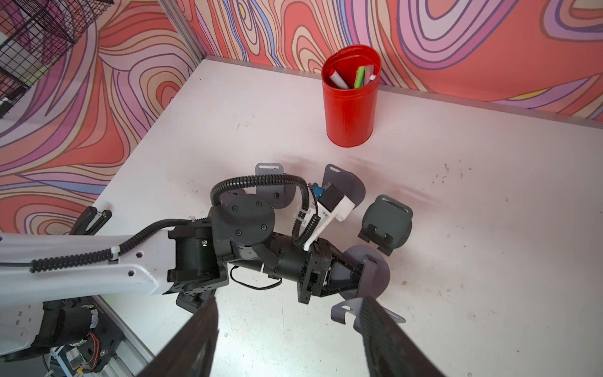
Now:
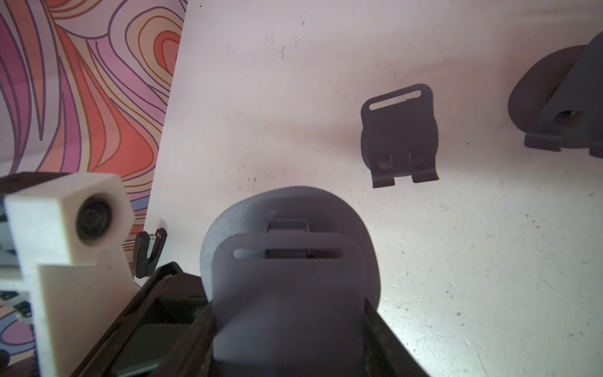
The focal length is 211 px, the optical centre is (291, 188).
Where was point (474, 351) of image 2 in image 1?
[280, 304]
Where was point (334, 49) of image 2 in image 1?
[264, 135]
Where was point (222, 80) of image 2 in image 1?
[197, 126]
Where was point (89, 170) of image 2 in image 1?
[67, 148]
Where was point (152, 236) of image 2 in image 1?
[99, 212]
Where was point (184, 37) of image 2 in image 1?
[182, 91]
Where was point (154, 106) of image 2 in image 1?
[141, 124]
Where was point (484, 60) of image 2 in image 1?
[321, 166]
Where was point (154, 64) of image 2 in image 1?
[153, 98]
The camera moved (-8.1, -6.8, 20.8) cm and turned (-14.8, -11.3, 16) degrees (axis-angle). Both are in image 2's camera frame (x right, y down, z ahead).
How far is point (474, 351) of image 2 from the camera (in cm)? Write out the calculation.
Same point in image 1: (280, 304)
Lens distortion: small, but non-square pixels can throw off triangulation
Depth by eye ≈ 20.9 cm
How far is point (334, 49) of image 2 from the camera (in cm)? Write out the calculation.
Same point in image 1: (264, 135)
Lens distortion: small, but non-square pixels can throw off triangulation
Depth by eye ≈ 31.1 cm
